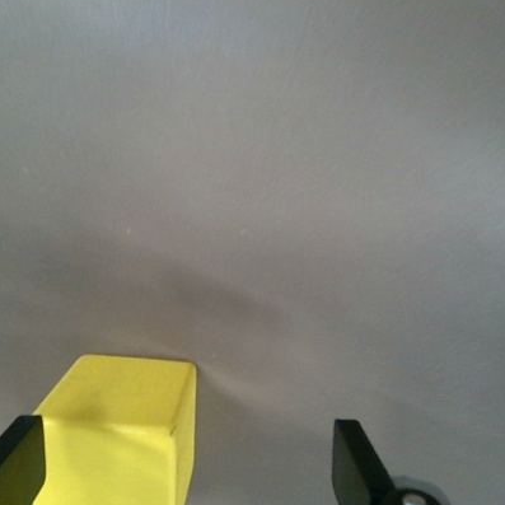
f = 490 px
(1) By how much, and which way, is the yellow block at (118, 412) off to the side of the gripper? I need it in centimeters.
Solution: About 2.4cm left, I think.
